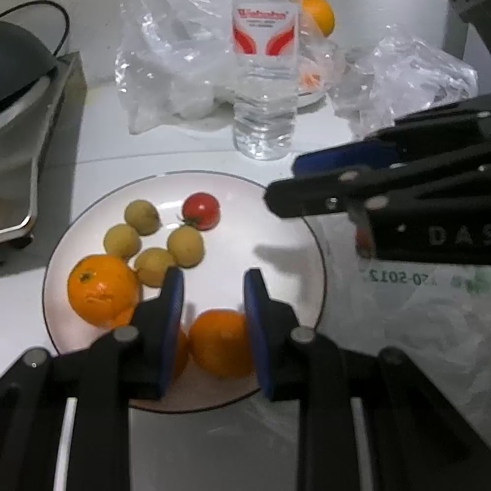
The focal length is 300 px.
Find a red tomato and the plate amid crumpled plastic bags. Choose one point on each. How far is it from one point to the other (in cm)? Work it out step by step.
Red tomato: at (202, 210), depth ≈ 21.5 cm
Plate amid crumpled plastic bags: at (310, 100), depth ≈ 35.8 cm
Offset in the image plane ≈ 19.2 cm
Depth offset = 35.8 - 21.5 = 14.3 cm
Straight-line distance = √(offset in the image plane² + depth offset²) = √(19.2² + 14.3²) = 23.9 cm
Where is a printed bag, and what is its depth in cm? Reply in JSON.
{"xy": [435, 293], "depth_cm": 17.2}
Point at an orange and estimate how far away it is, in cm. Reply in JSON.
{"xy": [220, 343], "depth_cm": 12.6}
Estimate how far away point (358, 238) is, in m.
0.213
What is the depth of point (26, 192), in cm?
17.6
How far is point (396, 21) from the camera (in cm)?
55.7
